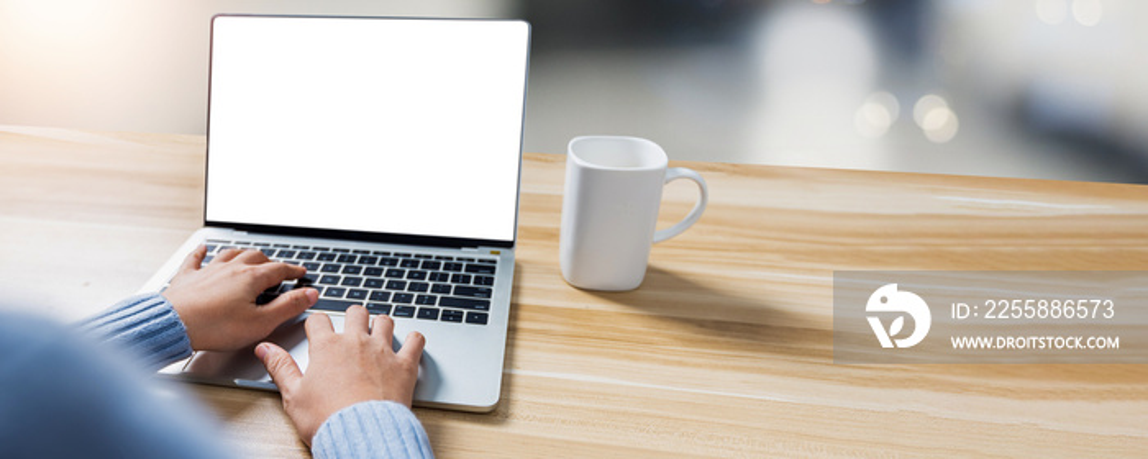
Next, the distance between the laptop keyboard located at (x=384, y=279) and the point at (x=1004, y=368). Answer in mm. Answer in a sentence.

Taking depth into account, the laptop keyboard located at (x=384, y=279) and the point at (x=1004, y=368) are 511 millimeters apart.

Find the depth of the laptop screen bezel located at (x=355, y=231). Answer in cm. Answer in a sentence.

In camera coordinates, the laptop screen bezel located at (x=355, y=231) has a depth of 74.0 centimeters.

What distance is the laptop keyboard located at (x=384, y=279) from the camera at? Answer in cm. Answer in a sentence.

Measured from the camera, the laptop keyboard located at (x=384, y=279) is 68.2 centimeters away.

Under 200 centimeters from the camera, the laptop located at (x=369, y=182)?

Yes.

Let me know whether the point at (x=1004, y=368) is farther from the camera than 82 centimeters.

No.

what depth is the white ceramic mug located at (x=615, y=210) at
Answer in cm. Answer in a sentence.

The distance between the lens and the white ceramic mug located at (x=615, y=210) is 66.7 centimeters.

